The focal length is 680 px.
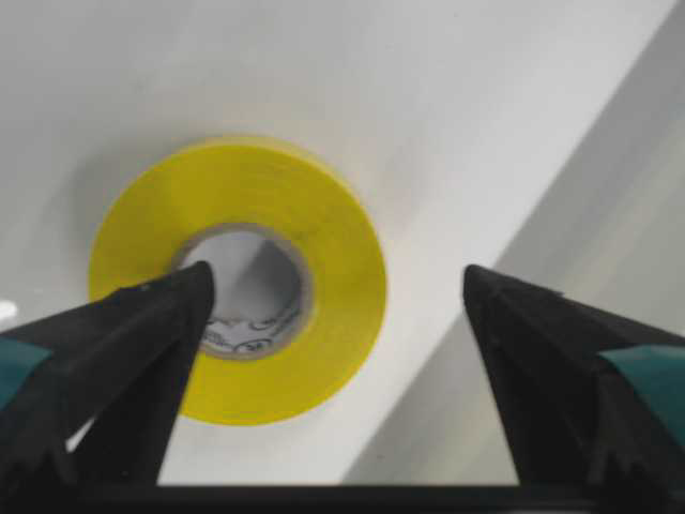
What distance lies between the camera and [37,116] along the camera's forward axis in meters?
0.167

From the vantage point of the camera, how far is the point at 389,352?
0.194m

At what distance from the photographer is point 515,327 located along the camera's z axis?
0.117m

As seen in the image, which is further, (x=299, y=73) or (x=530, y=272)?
(x=530, y=272)

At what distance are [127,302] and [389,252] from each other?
3.46 inches

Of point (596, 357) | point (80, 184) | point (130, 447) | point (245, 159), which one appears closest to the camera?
point (596, 357)

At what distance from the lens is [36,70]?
6.47 inches

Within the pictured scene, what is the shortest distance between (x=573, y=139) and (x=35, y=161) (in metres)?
0.139

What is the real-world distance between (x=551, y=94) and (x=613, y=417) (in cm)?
11.6

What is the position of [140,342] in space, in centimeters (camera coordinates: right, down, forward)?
(-3.0, 1.4, 10.6)

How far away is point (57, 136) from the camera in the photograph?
0.169 meters

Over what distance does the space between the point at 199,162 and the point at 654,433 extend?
0.355 feet

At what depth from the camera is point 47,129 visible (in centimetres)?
16.9

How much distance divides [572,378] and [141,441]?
73 millimetres

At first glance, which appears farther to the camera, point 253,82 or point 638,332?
point 253,82

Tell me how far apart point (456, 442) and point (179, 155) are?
11.6 centimetres

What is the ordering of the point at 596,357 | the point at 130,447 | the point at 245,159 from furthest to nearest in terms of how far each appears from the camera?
the point at 245,159 → the point at 130,447 → the point at 596,357

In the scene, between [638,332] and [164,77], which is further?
[164,77]

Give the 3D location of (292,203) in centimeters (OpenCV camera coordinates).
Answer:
(-0.9, -1.1, 15.5)

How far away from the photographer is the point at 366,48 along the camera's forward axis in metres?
0.169

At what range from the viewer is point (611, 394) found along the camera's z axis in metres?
0.081

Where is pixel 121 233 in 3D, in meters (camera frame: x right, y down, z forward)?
(-0.048, -0.004, 0.157)

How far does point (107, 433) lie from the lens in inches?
4.64
